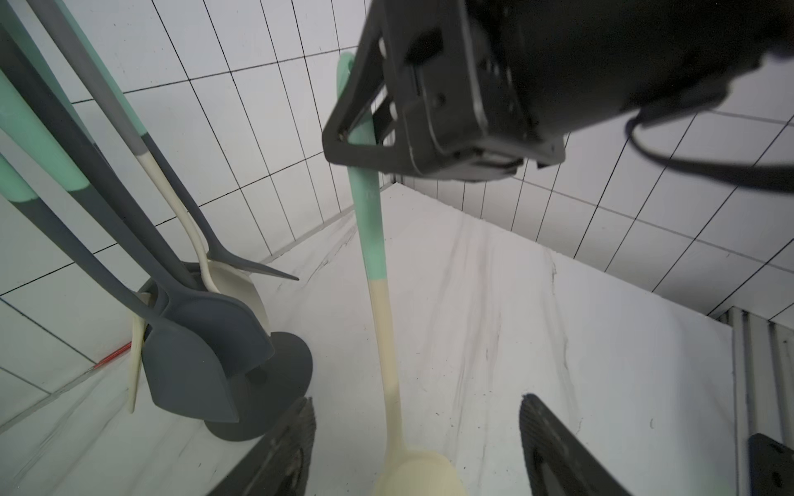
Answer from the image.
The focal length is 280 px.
**Give the horizontal offset in the image from the fingertips to the grey shaft at (103, 91). [inches] A rough figure will do. Format: JSON Use signs: + is right.**
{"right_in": -8}

**Seen from my wrist camera, is the grey shaft at (103, 91) above or below my line, and how far in inches? A rough figure will do. Format: JSON Use signs: + is up.**
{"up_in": 4}

**Is the grey shaft at (103, 91) still farther away than 10 inches along the line the tool tip is pointing? Format: JSON**
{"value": false}

